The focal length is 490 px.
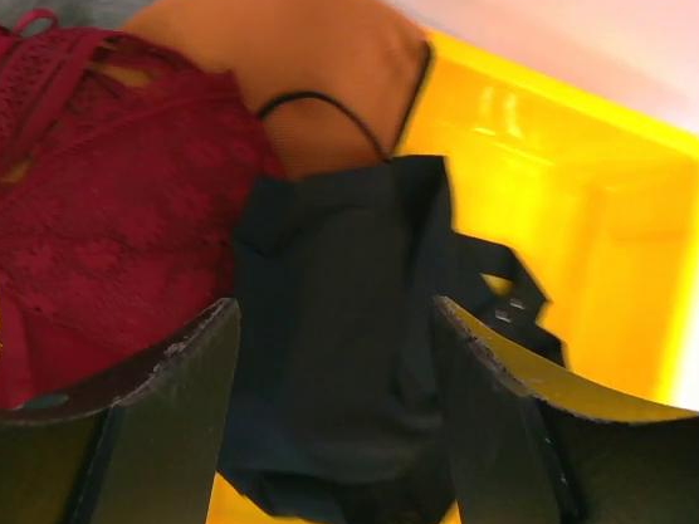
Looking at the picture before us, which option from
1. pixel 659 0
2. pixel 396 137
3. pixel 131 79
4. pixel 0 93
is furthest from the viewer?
pixel 659 0

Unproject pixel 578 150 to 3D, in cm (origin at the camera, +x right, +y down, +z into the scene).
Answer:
(12.8, -6.3, 27.4)

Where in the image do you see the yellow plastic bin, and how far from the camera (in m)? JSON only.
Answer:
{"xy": [561, 199], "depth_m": 0.296}

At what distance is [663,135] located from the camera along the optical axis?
0.810 feet

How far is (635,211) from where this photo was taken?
0.275 meters

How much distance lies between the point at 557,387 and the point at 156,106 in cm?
18.0

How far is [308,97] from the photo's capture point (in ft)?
0.751

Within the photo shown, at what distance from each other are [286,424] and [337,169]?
4.81 inches

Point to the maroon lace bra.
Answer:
(94, 221)

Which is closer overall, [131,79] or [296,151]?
[131,79]

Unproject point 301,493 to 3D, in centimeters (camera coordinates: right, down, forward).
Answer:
(-2.0, 9.5, 20.4)

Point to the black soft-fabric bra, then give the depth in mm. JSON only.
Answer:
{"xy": [335, 422], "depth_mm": 182}

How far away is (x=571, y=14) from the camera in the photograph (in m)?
0.293

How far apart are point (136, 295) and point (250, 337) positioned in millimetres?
46

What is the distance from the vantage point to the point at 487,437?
0.098 metres

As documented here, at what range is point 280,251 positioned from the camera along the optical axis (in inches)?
7.19

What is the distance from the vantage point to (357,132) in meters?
0.232

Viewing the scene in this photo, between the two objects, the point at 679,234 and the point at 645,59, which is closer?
the point at 679,234

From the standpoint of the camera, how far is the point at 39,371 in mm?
173

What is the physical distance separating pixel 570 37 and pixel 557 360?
0.644ft
